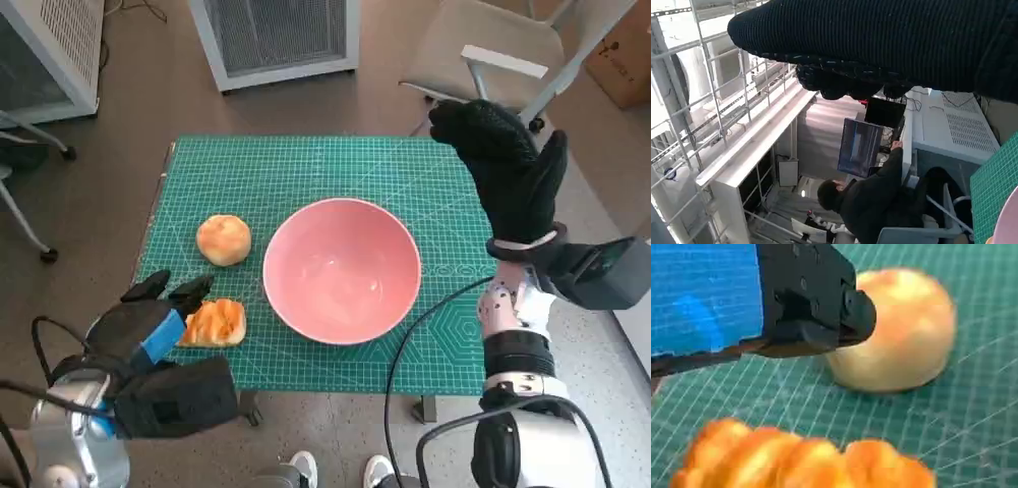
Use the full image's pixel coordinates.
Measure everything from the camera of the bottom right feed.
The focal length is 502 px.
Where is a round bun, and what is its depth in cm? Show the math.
Pixel: (893, 328)
Opposite edges: (872, 391), (921, 272)
Apparent size = √((921 - 872)² + (391 - 272)²) = 129 px
True size ≈ 7.0 cm
Distance = focal length × true size / apparent size = 502 × 7.0 / 129 = 27.2 cm
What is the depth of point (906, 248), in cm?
38.4
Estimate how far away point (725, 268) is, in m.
0.075
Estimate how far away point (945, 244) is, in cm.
37.6
